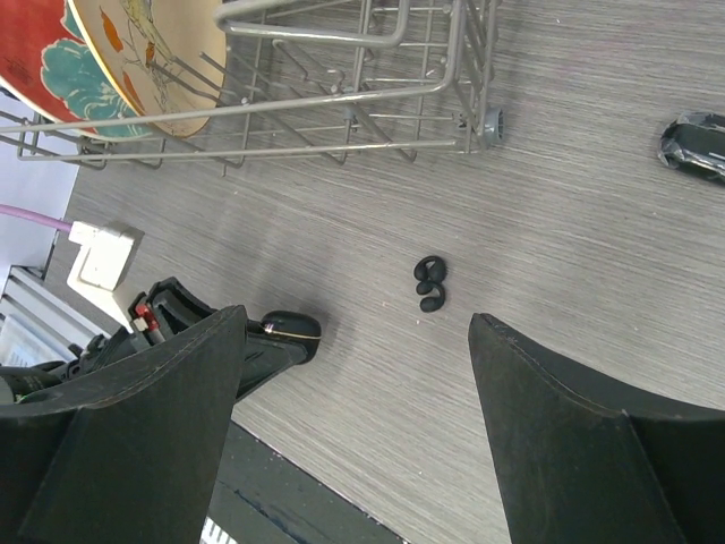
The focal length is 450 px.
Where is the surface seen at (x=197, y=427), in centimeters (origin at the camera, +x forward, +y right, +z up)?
(10.9, -4.1, -3.9)

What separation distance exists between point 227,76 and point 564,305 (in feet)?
1.311

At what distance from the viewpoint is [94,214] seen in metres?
0.557

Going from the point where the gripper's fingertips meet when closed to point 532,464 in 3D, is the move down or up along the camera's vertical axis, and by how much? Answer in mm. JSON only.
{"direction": "down", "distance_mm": 24}

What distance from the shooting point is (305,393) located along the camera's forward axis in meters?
0.414

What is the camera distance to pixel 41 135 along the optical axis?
23.03 inches

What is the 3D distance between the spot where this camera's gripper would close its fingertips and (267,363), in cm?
22.1

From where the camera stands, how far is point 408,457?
14.57 inches

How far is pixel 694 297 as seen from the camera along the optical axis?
0.295 metres

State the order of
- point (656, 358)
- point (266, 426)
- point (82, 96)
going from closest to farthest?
point (656, 358), point (82, 96), point (266, 426)

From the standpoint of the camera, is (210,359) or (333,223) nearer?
(210,359)

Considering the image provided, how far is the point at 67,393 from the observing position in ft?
0.255

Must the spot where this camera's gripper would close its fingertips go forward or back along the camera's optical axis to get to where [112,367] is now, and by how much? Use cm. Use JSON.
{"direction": "back", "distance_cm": 5.4}

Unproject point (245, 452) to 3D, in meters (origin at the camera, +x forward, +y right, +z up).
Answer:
(0.436, -0.117, -0.179)

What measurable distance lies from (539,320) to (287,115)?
0.305 metres

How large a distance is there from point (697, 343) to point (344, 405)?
0.888ft

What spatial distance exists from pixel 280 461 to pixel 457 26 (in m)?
0.384

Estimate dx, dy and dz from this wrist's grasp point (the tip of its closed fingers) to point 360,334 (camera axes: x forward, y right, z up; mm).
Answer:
(245, 0, -38)

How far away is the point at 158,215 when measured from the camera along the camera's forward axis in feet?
1.670

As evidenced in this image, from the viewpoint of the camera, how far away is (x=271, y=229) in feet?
1.449

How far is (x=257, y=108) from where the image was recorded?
24.9 cm

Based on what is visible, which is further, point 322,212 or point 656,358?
point 322,212

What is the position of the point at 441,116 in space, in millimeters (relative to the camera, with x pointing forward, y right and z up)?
(376, 65, 132)

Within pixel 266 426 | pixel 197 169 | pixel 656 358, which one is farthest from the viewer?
pixel 197 169

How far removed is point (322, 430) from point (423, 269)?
0.175m

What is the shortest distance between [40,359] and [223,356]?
1.979 feet
